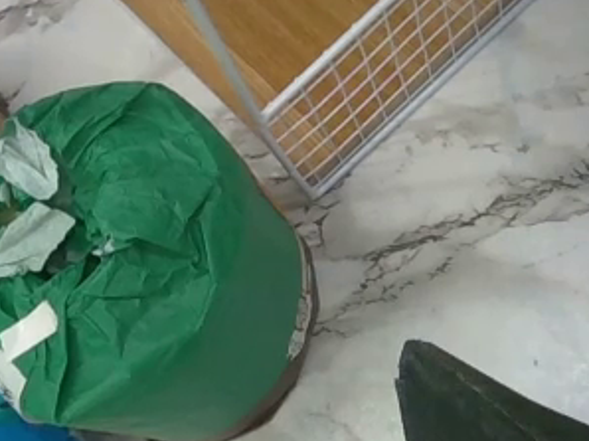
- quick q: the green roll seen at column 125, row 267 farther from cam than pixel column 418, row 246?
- no
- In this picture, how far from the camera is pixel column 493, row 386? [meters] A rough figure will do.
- about 0.12 meters
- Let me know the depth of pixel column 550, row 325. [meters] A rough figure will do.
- about 0.31 meters
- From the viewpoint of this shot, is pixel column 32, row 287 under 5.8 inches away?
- no
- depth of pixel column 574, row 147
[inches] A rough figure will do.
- about 13 inches
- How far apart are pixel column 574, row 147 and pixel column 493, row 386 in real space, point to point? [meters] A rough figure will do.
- about 0.23 meters
